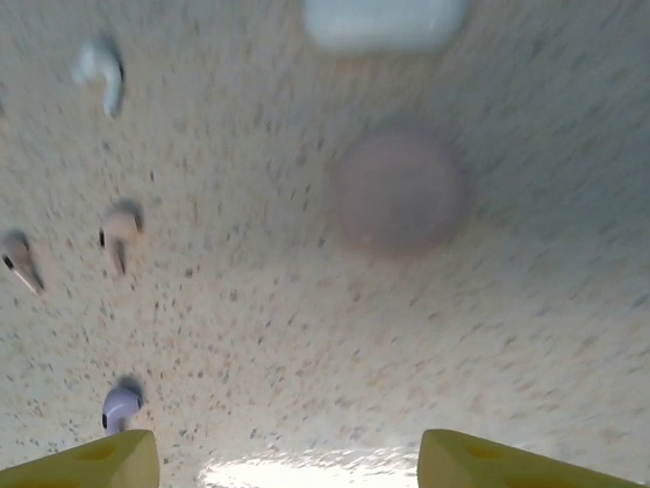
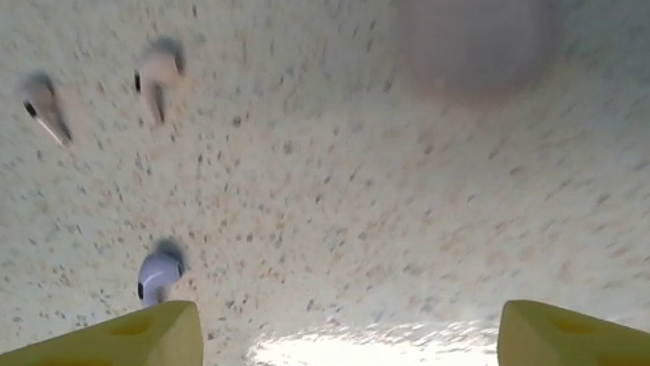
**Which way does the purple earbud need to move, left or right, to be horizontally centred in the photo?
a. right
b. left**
a

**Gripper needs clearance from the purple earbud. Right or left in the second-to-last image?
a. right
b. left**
a

